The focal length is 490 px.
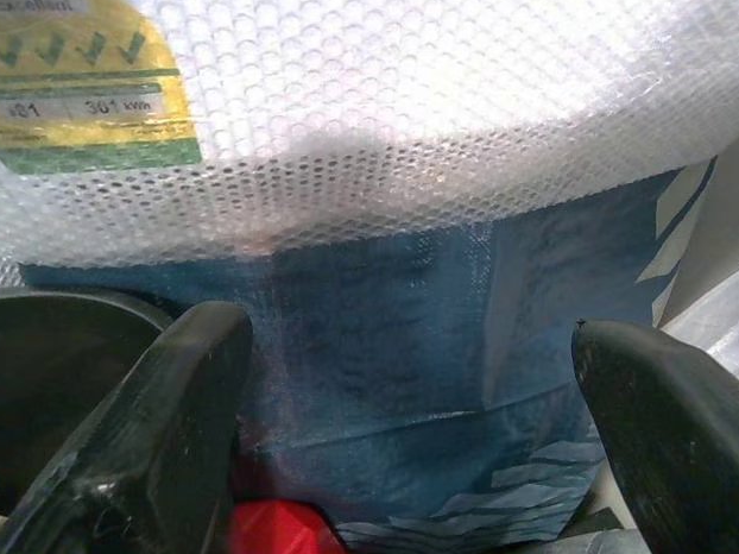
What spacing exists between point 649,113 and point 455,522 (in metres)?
0.451

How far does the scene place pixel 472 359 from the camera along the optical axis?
380 mm

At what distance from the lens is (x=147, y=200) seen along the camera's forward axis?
22.6cm

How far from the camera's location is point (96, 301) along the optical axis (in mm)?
264

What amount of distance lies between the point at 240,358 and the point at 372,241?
0.200m

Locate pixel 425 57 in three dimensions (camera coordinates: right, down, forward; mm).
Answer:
(24, -94, 206)

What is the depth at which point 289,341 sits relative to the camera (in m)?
0.328

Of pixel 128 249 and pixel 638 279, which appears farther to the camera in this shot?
pixel 638 279

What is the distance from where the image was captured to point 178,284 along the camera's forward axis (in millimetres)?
275

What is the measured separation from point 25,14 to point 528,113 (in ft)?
0.686

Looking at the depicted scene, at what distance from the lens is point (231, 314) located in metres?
0.093

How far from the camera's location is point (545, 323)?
0.382 m

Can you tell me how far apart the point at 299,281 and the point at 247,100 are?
12.3cm

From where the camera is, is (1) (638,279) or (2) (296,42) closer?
(2) (296,42)

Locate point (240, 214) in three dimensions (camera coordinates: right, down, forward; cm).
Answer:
(-6.5, -3.2, 24.5)

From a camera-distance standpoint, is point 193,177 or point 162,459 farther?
point 193,177

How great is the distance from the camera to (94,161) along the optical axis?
0.673 ft

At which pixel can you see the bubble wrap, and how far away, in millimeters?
(379, 124), 224 millimeters
